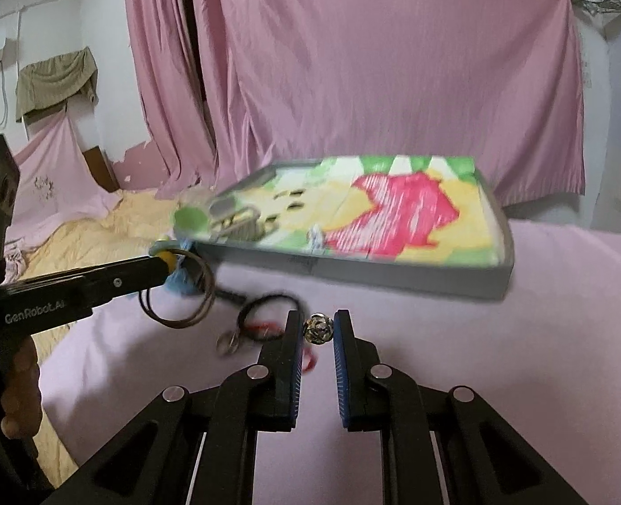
Query: From the camera, how far is the silver bead at 320,328? Answer in a sentence.
Result: Seen from the camera, the silver bead at 320,328 lies at a depth of 12.0 cm.
Query: Of point 202,192 and point 528,111, which sits deeper in the scene? Answer in a sentence.
Result: Measured from the camera, the farther of point 202,192 and point 528,111 is point 202,192.
Query: Estimate how far point 528,111 lies from point 365,358 in the physical scene. Answer in a sentence.
Result: The 3D distance between point 365,358 and point 528,111 comes to 104.9 cm.
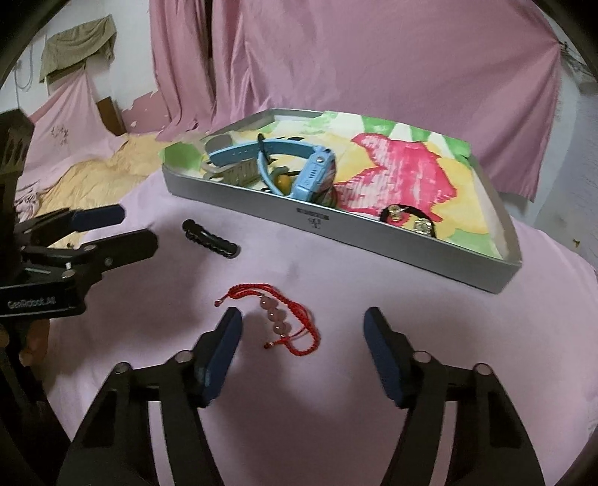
Query: From the camera, how far is point 424,139? Answer in a sentence.
Result: Seen from the camera, point 424,139 lies at a depth of 27.4 cm.
Query: Of point 123,132 and point 197,231, which sits deeper in the scene? Answer in a sentence.
Result: Measured from the camera, the farther of point 123,132 and point 197,231 is point 123,132.
Query: Estimate how far point 424,139 lies from point 291,420 in the physical scene. Answer in a sentence.
Result: The 3D distance between point 291,420 and point 424,139 comes to 36.0 cm.
